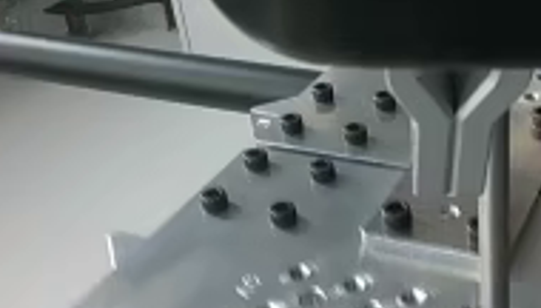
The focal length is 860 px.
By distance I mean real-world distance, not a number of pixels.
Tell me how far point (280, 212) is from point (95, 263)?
4.192ft

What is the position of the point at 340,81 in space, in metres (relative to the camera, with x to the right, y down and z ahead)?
(0.032, -0.034, 0.403)

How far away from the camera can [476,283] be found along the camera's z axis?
268 mm

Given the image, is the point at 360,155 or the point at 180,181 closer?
the point at 360,155

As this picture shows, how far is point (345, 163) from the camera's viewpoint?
1.116 ft

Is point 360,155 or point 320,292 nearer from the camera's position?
point 320,292

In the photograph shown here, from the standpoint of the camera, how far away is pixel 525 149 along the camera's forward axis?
1.062 feet

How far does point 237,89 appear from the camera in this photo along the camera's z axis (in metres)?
0.489

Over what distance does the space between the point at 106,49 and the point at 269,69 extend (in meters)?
0.112

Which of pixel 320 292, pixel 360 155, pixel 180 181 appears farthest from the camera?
pixel 180 181

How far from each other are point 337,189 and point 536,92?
0.357 feet

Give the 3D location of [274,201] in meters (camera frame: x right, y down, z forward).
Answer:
(0.002, 0.017, 0.325)

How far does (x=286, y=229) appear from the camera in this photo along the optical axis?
0.309m

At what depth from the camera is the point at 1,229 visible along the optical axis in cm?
168.1

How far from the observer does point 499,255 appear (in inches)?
8.84

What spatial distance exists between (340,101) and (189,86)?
143mm

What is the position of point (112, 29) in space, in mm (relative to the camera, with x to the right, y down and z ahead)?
(-416, -330, 2362)

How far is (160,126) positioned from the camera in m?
1.916

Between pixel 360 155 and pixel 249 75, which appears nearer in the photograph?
pixel 360 155

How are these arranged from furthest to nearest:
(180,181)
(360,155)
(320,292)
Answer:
(180,181) → (360,155) → (320,292)

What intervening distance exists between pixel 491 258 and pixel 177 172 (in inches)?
60.68

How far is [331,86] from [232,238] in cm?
10.6

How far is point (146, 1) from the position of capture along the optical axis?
2277 millimetres
